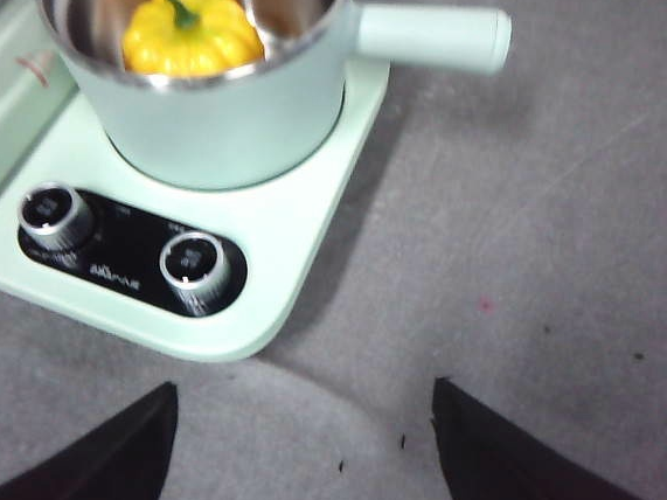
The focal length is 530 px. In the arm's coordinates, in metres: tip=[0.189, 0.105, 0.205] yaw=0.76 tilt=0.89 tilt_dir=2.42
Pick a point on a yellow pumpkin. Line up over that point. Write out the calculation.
Yellow pumpkin: pixel (190, 36)
Where the gripper would land: (337, 494)
Gap right in the image ≈ -0.070 m
Gap up in the image ≈ 0.220 m
Image right, in the arm's axes = (cos(yaw), sin(yaw)) = (cos(0.76), sin(0.76)) = (0.725, 0.689)
Image up, in the arm's axes = (-sin(yaw), cos(yaw)) = (-0.689, 0.725)
Move = gap right × image right + gap up × image up = -0.070 × (0.725, 0.689) + 0.220 × (-0.689, 0.725) = (-0.202, 0.111) m
Target = tip + move = (0.189, 0.105) + (-0.202, 0.111) = (-0.013, 0.216) m
Distance to move = √((-0.202)² + 0.111²) = 0.230 m
Lined up to begin with (within 0.02 m)? 0.230 ≥ 0.02, so no
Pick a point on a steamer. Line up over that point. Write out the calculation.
Steamer: pixel (226, 116)
Where the gripper would land: (337, 494)
Gap right in the image ≈ -0.044 m
Gap up in the image ≈ 0.152 m
Image right, in the arm's axes = (cos(yaw), sin(yaw)) = (cos(0.76), sin(0.76)) = (0.725, 0.689)
Image up, in the arm's axes = (-sin(yaw), cos(yaw)) = (-0.689, 0.725)
Move = gap right × image right + gap up × image up = -0.044 × (0.725, 0.689) + 0.152 × (-0.689, 0.725) = (-0.137, 0.080) m
Target = tip + move = (0.189, 0.105) + (-0.137, 0.080) = (0.052, 0.185) m
Distance to move = √((-0.137)² + 0.080²) = 0.159 m
Lined up to begin with (within 0.02 m)? 0.159 ≥ 0.02, so no
